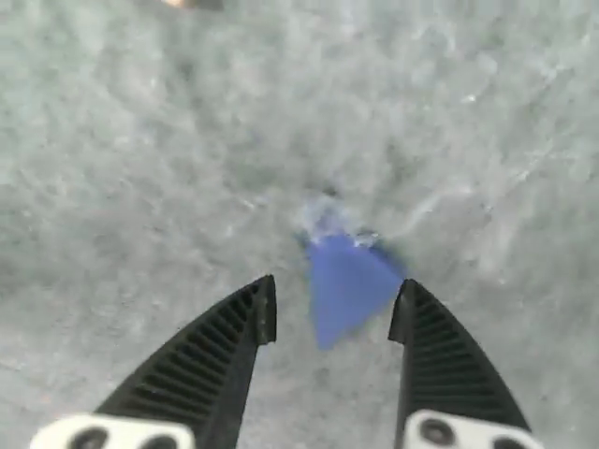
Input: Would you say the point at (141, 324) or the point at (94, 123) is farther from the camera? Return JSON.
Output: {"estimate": "point at (141, 324)"}
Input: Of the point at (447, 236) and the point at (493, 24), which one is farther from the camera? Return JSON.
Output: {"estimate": "point at (447, 236)"}
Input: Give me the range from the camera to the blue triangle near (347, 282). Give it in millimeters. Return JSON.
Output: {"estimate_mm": 163}
